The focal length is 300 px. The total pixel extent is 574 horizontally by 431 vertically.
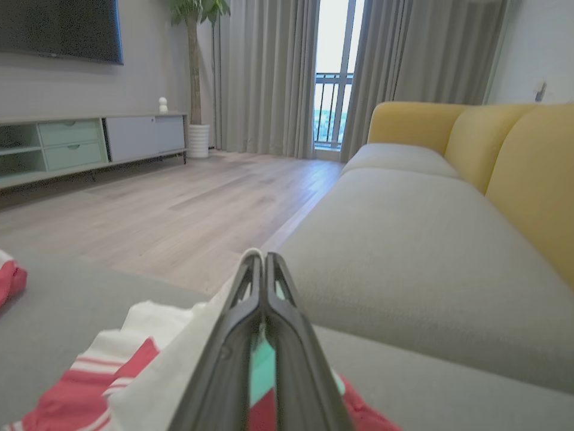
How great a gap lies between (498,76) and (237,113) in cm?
266.0

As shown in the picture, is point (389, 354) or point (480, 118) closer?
point (389, 354)

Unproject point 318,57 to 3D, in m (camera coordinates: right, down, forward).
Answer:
(0.355, -1.784, 3.518)

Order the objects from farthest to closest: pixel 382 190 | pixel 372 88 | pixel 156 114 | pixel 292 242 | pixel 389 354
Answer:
1. pixel 372 88
2. pixel 156 114
3. pixel 382 190
4. pixel 292 242
5. pixel 389 354

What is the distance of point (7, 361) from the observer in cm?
24.2

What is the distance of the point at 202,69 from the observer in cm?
349.4

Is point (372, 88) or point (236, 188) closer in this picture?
point (236, 188)

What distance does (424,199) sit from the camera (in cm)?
93.4

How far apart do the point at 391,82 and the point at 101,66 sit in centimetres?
270.7

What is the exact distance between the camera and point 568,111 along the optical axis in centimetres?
90.5

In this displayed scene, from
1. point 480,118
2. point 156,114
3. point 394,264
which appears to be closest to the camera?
point 394,264

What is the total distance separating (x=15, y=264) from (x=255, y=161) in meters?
3.114

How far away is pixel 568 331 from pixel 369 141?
7.898 ft

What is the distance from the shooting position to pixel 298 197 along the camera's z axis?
215.1 centimetres

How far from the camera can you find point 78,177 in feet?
7.546

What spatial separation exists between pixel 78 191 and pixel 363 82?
9.525 feet

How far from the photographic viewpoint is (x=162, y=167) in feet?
9.236

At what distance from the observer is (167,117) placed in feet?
8.627

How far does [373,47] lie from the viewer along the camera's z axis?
3175 millimetres

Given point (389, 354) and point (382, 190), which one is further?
point (382, 190)

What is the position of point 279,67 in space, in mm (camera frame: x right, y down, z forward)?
(-93, -1690, 3518)

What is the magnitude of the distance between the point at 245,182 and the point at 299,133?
4.817 feet

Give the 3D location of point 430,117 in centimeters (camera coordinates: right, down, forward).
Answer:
(108.0, -73.7, 238.1)
